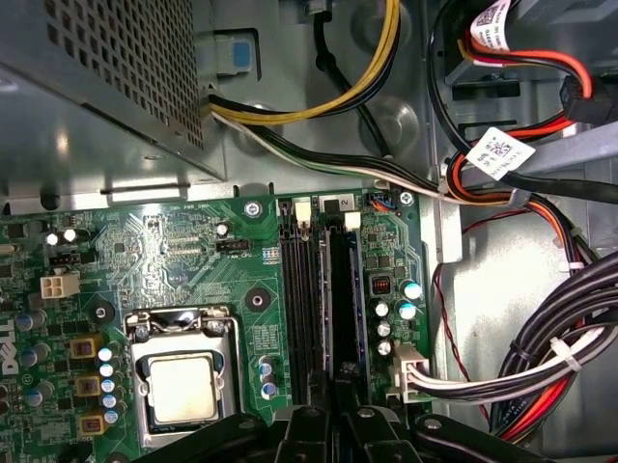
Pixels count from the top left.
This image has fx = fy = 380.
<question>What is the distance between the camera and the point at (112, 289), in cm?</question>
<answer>18.3 cm</answer>
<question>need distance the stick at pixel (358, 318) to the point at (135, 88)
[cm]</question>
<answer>11.9 cm</answer>
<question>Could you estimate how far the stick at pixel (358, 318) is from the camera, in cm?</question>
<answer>16.3 cm</answer>
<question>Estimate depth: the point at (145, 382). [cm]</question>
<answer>17.9 cm</answer>
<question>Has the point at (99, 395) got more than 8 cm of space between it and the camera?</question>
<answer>yep</answer>
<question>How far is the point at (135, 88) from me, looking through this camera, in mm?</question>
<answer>90 mm</answer>
